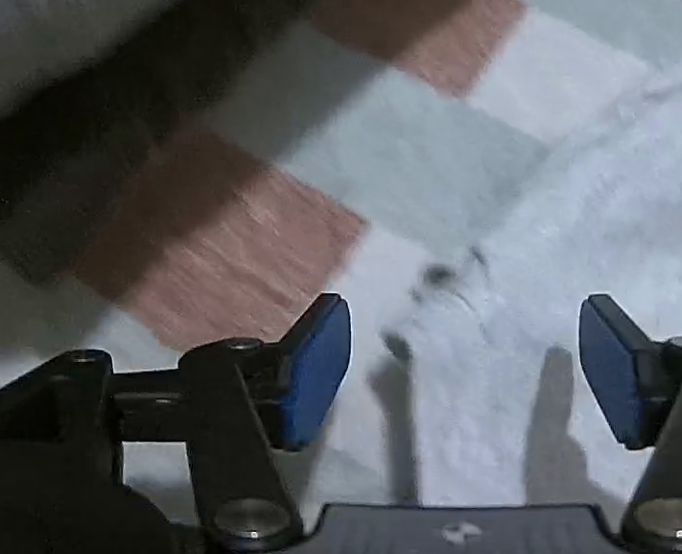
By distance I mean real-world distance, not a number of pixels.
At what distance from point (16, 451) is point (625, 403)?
0.290 ft

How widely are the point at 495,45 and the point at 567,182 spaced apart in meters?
0.093

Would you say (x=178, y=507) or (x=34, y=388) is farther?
(x=178, y=507)

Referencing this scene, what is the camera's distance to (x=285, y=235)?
0.724 ft

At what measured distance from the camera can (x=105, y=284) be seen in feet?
0.679

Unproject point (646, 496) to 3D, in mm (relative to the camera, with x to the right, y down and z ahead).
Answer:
(30, 24, 66)

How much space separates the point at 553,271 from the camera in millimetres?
195

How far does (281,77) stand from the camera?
0.825 feet

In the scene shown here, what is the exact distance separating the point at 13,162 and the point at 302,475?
0.347ft

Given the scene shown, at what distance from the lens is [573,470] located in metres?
0.176

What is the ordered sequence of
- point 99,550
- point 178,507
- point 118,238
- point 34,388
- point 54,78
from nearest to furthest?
point 99,550, point 34,388, point 54,78, point 178,507, point 118,238

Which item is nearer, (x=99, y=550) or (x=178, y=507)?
(x=99, y=550)

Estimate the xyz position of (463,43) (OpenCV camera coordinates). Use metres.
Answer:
(0.048, -0.092, 0.268)

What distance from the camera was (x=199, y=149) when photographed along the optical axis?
233 mm

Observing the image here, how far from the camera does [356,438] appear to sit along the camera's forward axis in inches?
7.43

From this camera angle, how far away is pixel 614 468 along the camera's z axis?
177 millimetres

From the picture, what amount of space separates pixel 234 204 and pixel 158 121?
1.90 inches

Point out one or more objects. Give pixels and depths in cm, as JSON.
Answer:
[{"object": "checked blanket", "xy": [353, 88], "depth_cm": 25.2}]
